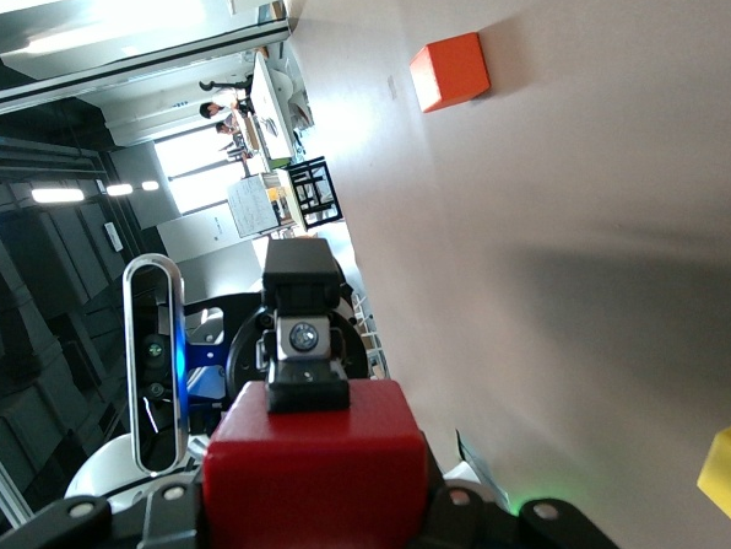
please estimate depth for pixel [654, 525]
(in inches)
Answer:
Depth: 15.1 in.
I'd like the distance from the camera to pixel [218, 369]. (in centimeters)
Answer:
About 28.8 cm.
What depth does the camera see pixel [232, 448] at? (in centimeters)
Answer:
It's about 11.2 cm away.
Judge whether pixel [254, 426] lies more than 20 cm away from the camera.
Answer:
no
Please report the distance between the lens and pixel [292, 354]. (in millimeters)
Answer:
I'd say 147 mm.
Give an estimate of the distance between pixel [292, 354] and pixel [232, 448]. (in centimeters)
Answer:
Best guess: 4.0 cm.
